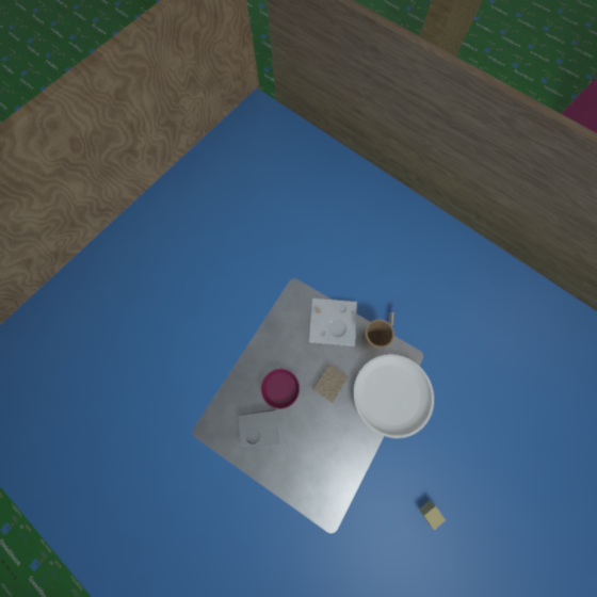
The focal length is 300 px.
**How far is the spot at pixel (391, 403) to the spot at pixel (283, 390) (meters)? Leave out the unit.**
0.24

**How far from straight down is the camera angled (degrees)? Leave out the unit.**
15

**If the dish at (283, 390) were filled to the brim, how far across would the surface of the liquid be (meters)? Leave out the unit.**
0.08

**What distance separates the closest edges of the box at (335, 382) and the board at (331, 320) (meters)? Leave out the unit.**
0.05

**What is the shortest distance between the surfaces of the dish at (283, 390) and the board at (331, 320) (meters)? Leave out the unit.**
0.08

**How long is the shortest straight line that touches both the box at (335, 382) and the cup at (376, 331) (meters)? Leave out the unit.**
0.08

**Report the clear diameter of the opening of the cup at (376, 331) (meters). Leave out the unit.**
0.05

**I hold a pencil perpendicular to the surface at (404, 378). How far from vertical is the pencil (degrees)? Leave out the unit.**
0

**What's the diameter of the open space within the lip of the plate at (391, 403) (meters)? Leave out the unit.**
0.16

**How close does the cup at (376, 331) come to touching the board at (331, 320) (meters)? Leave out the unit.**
0.02

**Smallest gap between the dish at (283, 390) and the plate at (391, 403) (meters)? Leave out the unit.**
0.12

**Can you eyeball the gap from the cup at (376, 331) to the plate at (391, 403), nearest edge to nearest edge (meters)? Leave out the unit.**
0.02

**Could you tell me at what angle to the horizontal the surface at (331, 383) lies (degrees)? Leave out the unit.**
0

